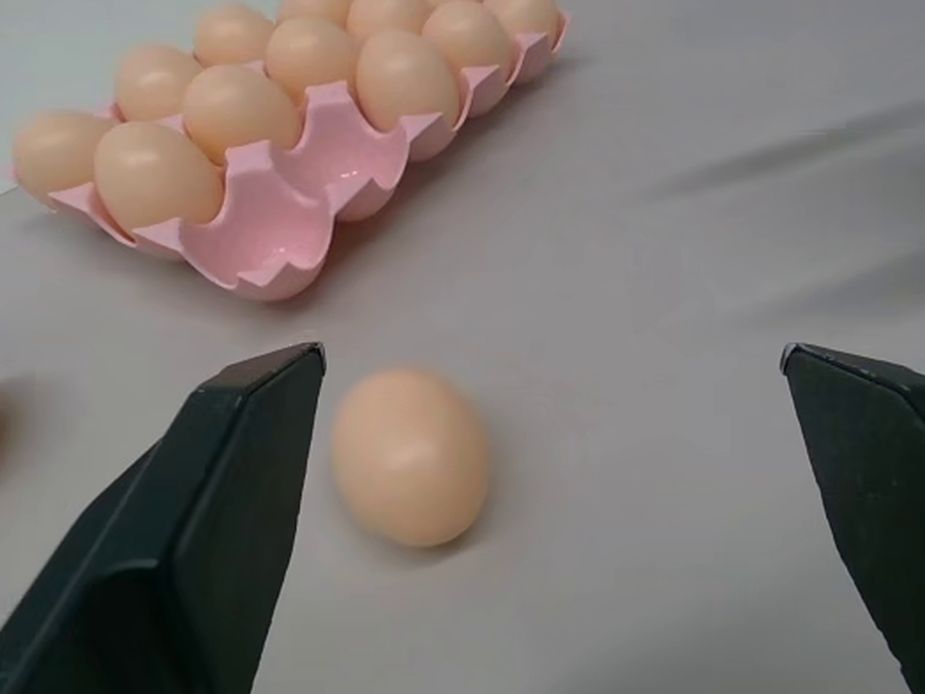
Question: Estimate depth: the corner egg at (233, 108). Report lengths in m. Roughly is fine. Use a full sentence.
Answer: The range from the camera to the corner egg at (233, 108) is 0.25 metres.

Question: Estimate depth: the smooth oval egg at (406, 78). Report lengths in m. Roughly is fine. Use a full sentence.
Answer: The range from the camera to the smooth oval egg at (406, 78) is 0.27 metres.

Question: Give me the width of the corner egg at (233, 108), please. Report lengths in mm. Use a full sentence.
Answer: A grasp on the corner egg at (233, 108) requires a jaw opening of about 39 millimetres.

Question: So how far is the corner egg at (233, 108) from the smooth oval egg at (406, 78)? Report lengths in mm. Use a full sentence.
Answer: Taking depth into account, the corner egg at (233, 108) and the smooth oval egg at (406, 78) are 65 millimetres apart.

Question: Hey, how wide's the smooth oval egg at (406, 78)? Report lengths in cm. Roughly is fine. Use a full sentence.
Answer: The smooth oval egg at (406, 78) measures 4 centimetres across.

